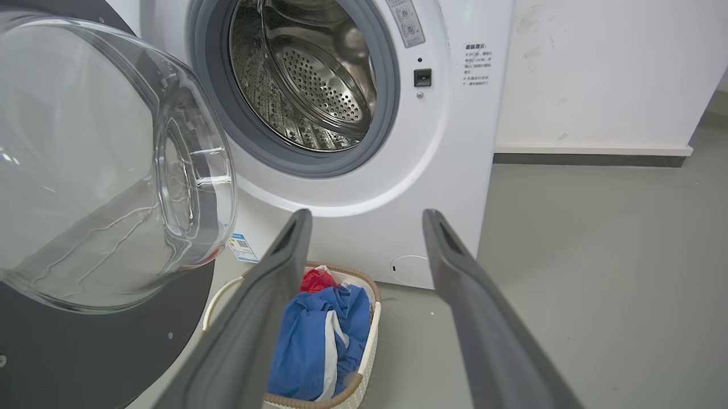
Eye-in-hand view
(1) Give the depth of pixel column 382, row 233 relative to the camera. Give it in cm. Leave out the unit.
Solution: 54.8
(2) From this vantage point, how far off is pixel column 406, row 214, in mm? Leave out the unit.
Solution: 499
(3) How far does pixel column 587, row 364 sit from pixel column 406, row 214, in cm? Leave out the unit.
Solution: 43.3
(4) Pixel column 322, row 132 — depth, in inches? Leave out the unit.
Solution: 31.8
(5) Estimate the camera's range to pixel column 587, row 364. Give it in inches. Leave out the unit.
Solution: 19.3
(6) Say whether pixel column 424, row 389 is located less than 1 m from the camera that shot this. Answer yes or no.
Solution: Yes.
